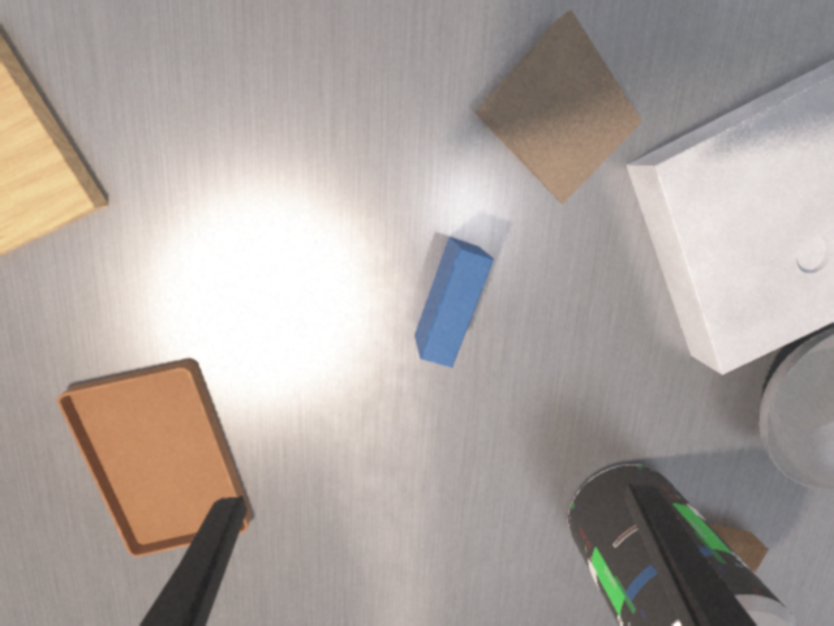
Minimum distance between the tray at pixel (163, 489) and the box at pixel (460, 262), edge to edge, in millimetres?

123 mm.

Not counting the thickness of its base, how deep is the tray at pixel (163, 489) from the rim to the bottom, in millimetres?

9 mm.

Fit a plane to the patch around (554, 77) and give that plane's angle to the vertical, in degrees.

75°.

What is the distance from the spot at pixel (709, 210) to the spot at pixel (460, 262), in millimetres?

129 mm.

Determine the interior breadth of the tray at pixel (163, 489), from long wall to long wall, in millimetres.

70 mm.

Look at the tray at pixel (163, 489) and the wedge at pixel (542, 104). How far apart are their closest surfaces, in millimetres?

203 mm.

